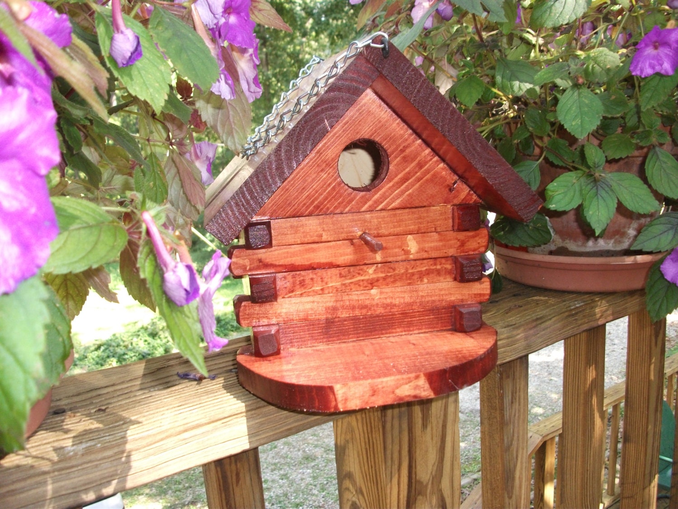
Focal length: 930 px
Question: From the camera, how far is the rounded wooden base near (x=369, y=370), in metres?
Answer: 0.610 metres

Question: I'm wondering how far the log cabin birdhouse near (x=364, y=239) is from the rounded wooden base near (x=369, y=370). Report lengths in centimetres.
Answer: 9.9 centimetres

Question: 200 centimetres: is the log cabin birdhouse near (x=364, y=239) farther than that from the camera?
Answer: no

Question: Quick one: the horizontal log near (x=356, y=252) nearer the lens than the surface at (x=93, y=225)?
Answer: no

